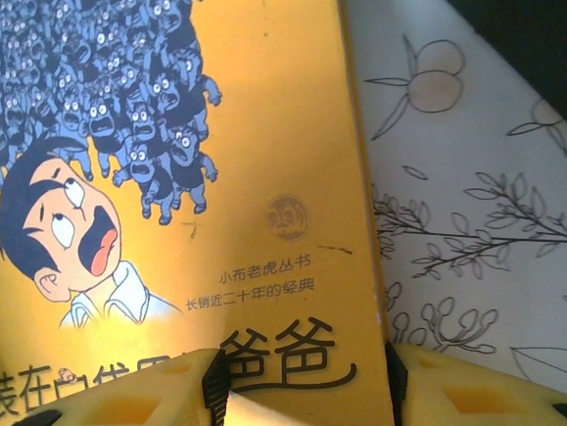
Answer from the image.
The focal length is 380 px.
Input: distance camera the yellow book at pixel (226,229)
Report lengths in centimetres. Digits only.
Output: 9.2
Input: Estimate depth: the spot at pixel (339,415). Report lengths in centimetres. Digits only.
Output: 8.7
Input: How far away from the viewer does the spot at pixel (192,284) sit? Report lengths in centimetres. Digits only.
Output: 9.7
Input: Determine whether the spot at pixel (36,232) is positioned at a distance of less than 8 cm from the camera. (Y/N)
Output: N.
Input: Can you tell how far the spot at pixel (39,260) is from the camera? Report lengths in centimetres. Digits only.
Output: 11.2
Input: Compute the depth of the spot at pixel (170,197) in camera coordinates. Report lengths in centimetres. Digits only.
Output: 9.6
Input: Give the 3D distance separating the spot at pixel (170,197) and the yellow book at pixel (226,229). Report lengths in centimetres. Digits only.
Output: 1.7
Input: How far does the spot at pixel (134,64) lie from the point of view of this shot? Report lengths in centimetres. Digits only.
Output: 9.6
